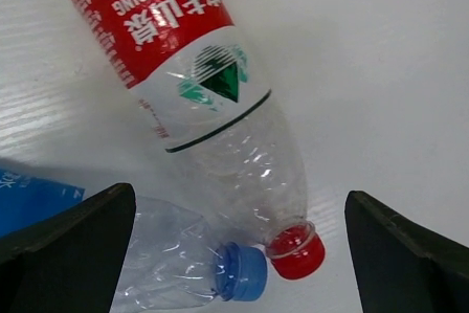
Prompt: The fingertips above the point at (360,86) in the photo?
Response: no

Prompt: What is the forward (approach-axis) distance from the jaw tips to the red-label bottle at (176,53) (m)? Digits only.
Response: 0.063

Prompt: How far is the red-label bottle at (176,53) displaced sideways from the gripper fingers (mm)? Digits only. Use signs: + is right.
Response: -28

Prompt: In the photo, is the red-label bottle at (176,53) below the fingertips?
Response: no

